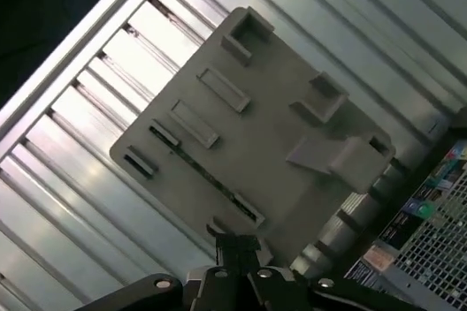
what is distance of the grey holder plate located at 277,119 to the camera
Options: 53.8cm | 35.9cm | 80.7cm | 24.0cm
35.9cm

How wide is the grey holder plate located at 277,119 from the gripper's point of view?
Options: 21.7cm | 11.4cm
21.7cm

